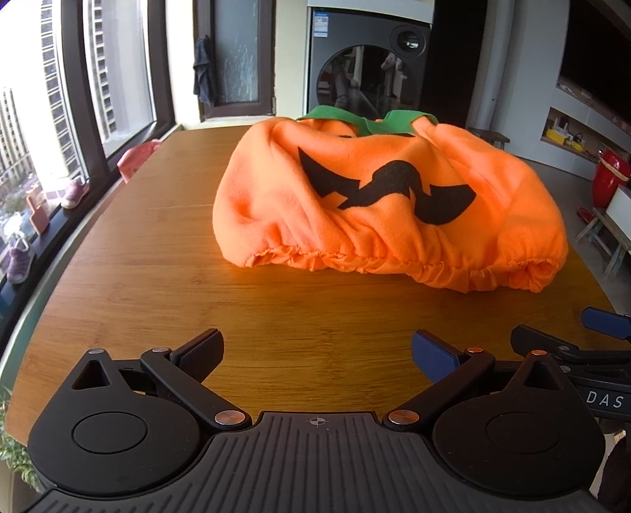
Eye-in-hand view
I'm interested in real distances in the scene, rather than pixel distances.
How far is the point at (277, 296) away from the point at (258, 375)?
Answer: 6.3 centimeters.
The point at (497, 166) is how far from the point at (218, 156)?
Answer: 37.5 centimeters.
what is distance of the point at (144, 220) to the camera
Answer: 27.6 centimeters.
What depth does the camera see the point at (218, 156) at?
Answer: 40.1 centimeters.
How far does the camera sit from the point at (258, 375)?
Answer: 16.5 centimeters.
what's the real distance the point at (144, 220) to the point at (132, 268)
Answer: 7.4 centimeters.
What depth does the camera see the point at (497, 166) at?
Answer: 28.3 centimeters.
Can you tell how far the point at (277, 296) is from the camera?
Answer: 21.1 centimeters.
